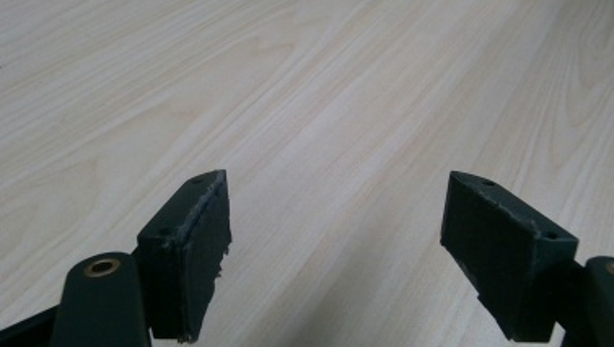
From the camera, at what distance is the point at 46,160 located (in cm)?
16.6

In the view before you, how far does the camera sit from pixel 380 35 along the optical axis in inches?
9.45

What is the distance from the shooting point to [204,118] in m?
0.188

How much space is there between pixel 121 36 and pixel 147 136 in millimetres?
84

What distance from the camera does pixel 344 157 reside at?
0.594 feet

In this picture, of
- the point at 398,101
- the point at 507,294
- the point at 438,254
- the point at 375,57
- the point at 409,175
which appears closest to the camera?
the point at 507,294

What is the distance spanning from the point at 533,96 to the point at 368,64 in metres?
0.104

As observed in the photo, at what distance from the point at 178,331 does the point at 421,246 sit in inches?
4.58

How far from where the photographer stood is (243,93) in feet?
0.656

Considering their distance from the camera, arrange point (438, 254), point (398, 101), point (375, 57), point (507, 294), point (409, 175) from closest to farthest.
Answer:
1. point (507, 294)
2. point (438, 254)
3. point (409, 175)
4. point (398, 101)
5. point (375, 57)

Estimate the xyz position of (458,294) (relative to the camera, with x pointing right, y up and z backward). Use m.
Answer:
(0.063, -0.050, -0.146)

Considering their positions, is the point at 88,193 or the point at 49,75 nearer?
the point at 88,193

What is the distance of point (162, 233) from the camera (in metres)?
0.068

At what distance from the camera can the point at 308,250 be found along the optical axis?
0.152 metres

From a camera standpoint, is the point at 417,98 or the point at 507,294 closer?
the point at 507,294

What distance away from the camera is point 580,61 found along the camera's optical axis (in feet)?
0.798

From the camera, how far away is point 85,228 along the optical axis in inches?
5.87

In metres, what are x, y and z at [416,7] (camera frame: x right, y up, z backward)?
(0.082, 0.124, -0.263)

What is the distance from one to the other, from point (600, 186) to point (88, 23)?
12.25 inches

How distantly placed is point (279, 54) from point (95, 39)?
11.3 centimetres

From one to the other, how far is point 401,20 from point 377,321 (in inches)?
8.12

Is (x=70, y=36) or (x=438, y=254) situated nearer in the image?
(x=438, y=254)

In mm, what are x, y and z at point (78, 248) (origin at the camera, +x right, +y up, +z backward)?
(-94, -31, -144)
